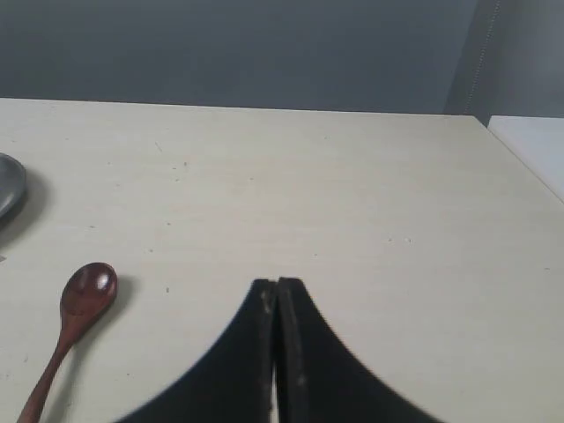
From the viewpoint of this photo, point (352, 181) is 52 cm away.
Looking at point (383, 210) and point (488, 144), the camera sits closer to point (383, 210).
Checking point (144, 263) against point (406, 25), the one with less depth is point (144, 263).
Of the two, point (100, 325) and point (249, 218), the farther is point (249, 218).
